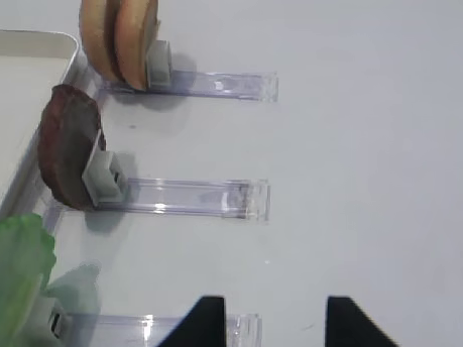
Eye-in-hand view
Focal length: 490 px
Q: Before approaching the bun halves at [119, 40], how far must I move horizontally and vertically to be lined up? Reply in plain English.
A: Adjust 131 millimeters to the left and 59 millimeters up.
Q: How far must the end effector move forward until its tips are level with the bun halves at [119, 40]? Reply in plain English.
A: About 348 millimeters, forward only.
